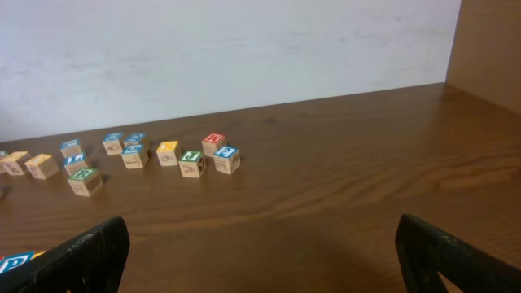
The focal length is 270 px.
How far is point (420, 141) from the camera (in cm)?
45.0
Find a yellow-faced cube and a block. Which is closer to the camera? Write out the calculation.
Yellow-faced cube: pixel (42, 166), depth ≈ 43.5 cm
Block: pixel (85, 181), depth ≈ 38.5 cm
Compare the depths: 38.5 < 43.5
Closer to the camera: block
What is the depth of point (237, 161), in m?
0.415
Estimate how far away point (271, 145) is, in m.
0.472
